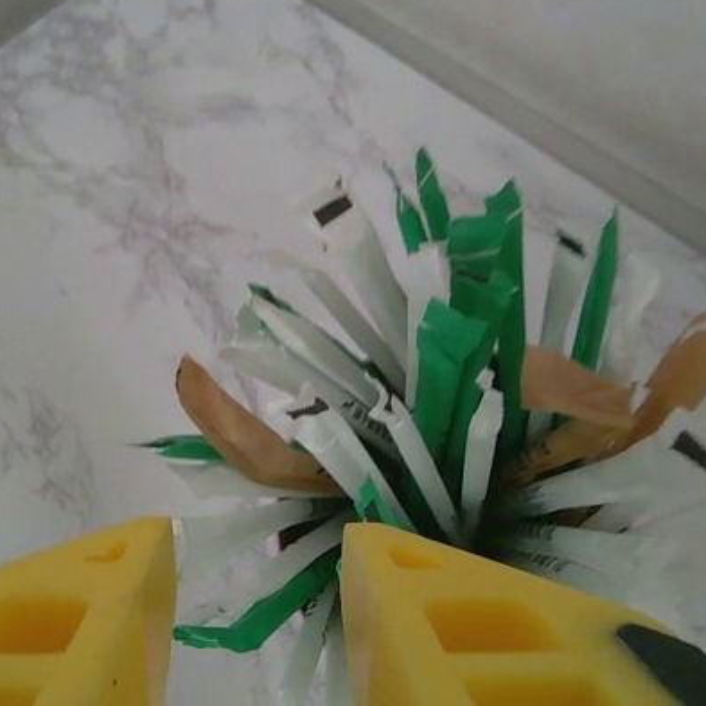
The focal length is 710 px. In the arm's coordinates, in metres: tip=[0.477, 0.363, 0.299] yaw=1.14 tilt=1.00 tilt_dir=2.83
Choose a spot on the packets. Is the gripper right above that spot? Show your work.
Packets: pixel (453, 365)
Going straight down, the gripper lands at: (333, 623)
Offset right in the picture ≈ 0.035 m
Offset up in the picture ≈ 0.053 m
Picture right, in the arm's axes = (cos(yaw), sin(yaw)) = (cos(1.14), sin(1.14)) = (0.418, 0.909)
Picture up, in the arm's axes = (-sin(yaw), cos(yaw)) = (-0.909, 0.418)
Move = offset right × picture right + offset up × picture up = 0.035 × (0.418, 0.909) + 0.053 × (-0.909, 0.418) = (-0.034, 0.054) m
Goal = tip + move = (0.477, 0.363) + (-0.034, 0.054) = (0.443, 0.417) m
Distance to move = √((-0.034)² + 0.054²) = 0.064 m
Lined up (within 0.02 m)? 0.064 ≥ 0.02, so no
